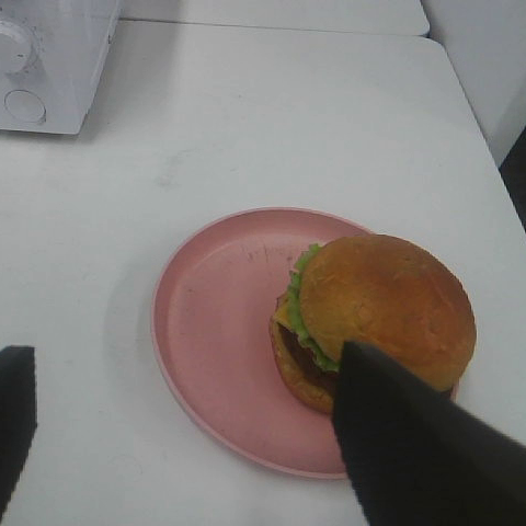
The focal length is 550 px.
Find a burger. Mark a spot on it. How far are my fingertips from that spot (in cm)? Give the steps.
Where the fingertips would meet: pixel (186, 384), depth: about 12.0 cm
Burger: pixel (375, 289), depth: about 31.2 cm
Forward = object depth - fingertip depth = 31.2 - 12.0 = 19.2 cm
Right of the fingertips: about 10.7 cm
Down from the fingertips: about -0.4 cm
Total distance = sqrt(forward^2 + right^2 + down^2) = sqrt(19.2^2 + 10.7^2 + (-0.4)^2) = 22.0 cm
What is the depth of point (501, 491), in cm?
6.6
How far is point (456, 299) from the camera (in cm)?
31.5
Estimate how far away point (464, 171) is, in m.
0.53
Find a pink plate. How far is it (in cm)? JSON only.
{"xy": [221, 284], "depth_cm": 42.4}
